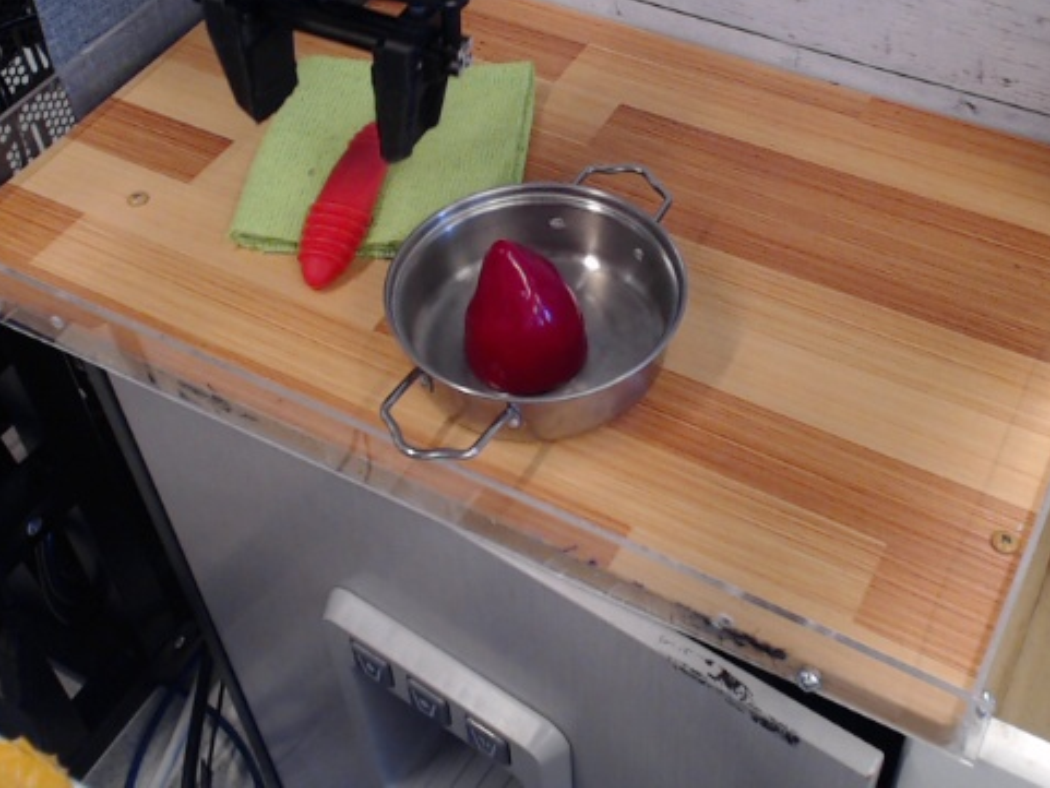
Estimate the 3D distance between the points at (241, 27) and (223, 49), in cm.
1.2
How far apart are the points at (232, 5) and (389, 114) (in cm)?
6.2
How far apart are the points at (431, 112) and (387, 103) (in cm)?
2.9
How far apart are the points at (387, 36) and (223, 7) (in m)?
0.057
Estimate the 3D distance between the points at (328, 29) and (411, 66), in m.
0.037
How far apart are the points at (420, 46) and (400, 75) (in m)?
0.011
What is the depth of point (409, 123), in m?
0.434
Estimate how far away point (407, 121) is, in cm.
43.3
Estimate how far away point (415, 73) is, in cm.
41.9
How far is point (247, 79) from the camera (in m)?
0.452
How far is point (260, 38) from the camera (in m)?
0.456
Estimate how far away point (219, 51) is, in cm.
44.7
